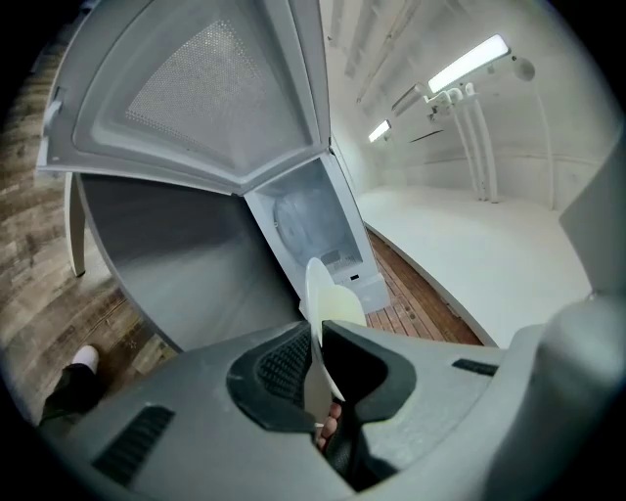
Query: Camera-to-spot at x=395, y=209 range? Measure in centimetres.
Result: The depth is 211 cm.
Query: How far does the spot at x=358, y=145 lie from the point of view of this shot? Measure in centimetres.
Result: 404 cm, roughly.
Query: depth of the spot at x=382, y=195 relative to the spot at x=214, y=230, how much more
Measure in centimetres.
Result: 305 cm, approximately.
Query: Where along the depth axis is the spot at x=227, y=169, counting from the camera? Measure in centimetres.
Result: About 22 cm from the camera.
Query: What's the camera depth reading for the spot at x=370, y=144? Measure in centimetres.
Result: Roughly 398 cm from the viewpoint.
Query: Range to the spot at x=345, y=118? Measure in centimetres.
Result: About 370 cm.
Query: Give me the direct distance from the spot at x=227, y=169 to the spot at x=345, y=118. Measure in centimetres.
Result: I'd say 536 cm.
Query: how far is it the spot at x=382, y=195 to the spot at x=395, y=209
Measure in centimetres.
Result: Just about 141 cm.
